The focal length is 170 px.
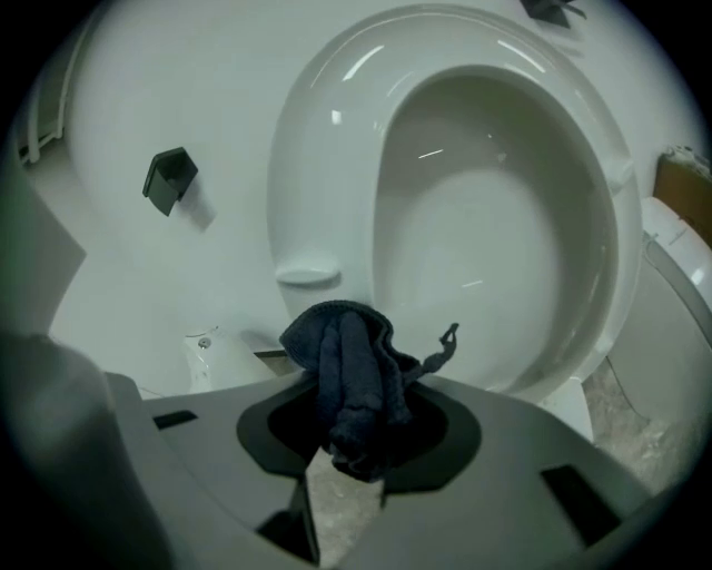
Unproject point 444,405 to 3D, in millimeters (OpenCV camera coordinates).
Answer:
(36, 51, 58)

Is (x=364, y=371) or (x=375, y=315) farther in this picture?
(x=375, y=315)

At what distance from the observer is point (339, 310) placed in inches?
4.36

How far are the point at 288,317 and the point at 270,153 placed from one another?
0.646 meters

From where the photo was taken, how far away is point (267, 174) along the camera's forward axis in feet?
1.120

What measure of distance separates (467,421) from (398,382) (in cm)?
3.7

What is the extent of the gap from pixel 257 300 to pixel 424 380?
77.3cm

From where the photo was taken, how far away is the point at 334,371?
84 mm

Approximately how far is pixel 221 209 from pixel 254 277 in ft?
0.896

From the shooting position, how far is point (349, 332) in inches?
3.92

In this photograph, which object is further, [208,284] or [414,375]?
[208,284]

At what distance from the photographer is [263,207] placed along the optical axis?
1.321 ft

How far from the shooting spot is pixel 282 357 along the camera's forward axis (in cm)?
108.4

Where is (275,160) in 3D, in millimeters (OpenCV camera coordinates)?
(-196, -297, 320)

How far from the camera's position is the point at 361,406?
0.068 meters

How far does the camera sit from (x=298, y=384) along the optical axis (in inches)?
2.97

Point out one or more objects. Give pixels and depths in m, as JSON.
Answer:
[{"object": "dark cloth", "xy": [354, 377], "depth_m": 0.078}]

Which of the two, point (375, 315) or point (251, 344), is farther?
point (251, 344)
